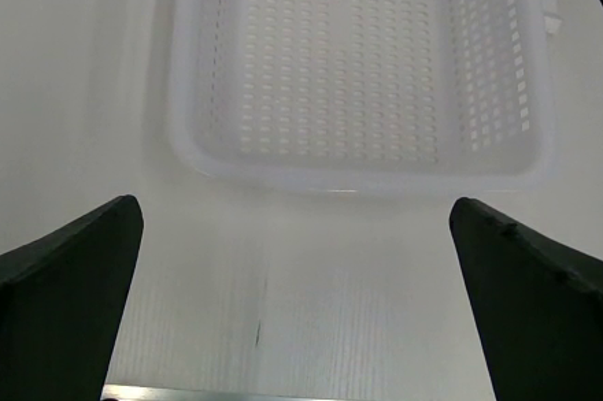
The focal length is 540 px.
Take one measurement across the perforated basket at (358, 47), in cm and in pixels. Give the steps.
True size ≈ 26.6 cm
Opposite edges: (178, 0), (539, 0)
Size in pixels = 539 - 178 = 361 px
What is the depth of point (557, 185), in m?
0.472
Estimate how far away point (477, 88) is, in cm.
44.3
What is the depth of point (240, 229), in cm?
42.0
